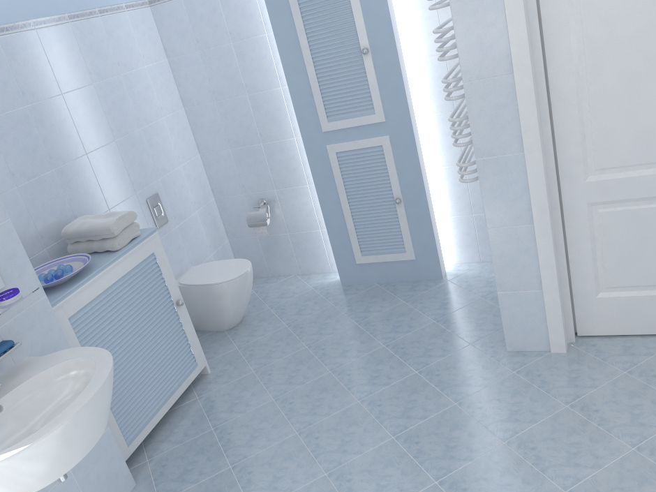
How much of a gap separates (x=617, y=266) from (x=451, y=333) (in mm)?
913

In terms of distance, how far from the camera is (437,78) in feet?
11.7

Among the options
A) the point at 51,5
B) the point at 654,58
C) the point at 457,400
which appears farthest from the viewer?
the point at 51,5

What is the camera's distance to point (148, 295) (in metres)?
3.16

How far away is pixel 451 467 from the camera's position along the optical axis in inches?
96.4

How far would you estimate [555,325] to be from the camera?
289cm

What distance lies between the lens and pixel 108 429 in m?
2.71

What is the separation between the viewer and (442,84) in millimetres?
3583

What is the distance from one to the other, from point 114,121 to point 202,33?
843mm

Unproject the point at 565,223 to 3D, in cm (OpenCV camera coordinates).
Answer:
(107, -10, 279)

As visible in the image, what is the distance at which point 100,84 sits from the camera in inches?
139

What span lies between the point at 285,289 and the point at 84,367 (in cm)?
219

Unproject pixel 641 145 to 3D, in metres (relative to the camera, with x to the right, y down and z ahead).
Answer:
(1.29, -0.41, 2.54)

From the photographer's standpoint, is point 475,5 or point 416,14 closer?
point 475,5

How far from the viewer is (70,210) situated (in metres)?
3.26

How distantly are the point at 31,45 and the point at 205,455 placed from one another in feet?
7.22

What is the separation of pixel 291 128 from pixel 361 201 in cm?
68

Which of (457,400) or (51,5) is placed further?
(51,5)

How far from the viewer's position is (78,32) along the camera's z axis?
3411 mm

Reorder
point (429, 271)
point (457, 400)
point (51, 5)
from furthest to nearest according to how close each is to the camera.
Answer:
point (429, 271), point (51, 5), point (457, 400)

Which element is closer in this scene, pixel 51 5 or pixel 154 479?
pixel 154 479

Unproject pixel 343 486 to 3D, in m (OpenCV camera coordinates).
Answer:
(0.06, 0.97, 2.50)

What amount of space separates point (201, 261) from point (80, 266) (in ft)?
4.70
